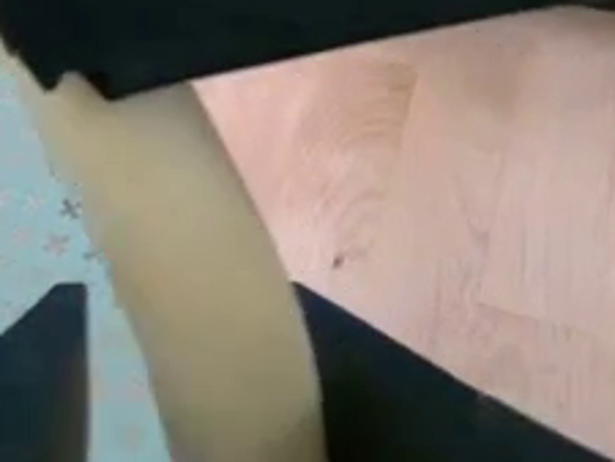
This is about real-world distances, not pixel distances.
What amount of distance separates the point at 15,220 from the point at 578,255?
27.1 cm

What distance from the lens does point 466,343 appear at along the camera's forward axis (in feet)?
1.29

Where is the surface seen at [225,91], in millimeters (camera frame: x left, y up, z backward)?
(42, 72, -459)

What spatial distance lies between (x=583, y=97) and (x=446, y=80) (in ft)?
0.21

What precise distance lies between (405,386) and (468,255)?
0.34 m

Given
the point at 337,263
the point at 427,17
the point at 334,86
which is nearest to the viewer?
the point at 427,17

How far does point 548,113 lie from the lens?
1.522 ft

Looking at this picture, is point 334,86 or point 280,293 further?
point 334,86

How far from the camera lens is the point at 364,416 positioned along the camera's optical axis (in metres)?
0.08

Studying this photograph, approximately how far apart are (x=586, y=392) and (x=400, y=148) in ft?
0.44

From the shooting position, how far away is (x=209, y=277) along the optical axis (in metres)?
0.07

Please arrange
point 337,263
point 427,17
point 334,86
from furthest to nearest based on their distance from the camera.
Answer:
point 334,86 → point 337,263 → point 427,17

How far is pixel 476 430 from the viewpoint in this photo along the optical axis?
0.07m

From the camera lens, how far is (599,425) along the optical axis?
37.9 cm

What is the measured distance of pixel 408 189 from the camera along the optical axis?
43.3 cm

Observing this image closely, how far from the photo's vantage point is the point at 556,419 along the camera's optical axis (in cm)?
37.9

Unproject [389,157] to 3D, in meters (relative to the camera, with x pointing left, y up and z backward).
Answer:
(-0.037, 0.036, -0.442)

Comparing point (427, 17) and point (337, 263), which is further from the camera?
point (337, 263)

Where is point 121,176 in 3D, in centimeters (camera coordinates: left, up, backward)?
(1.4, 0.4, -6.6)

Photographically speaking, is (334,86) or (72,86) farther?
(334,86)

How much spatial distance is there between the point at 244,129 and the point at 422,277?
112mm

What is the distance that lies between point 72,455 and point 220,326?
2.5cm

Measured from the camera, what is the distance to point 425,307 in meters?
0.40
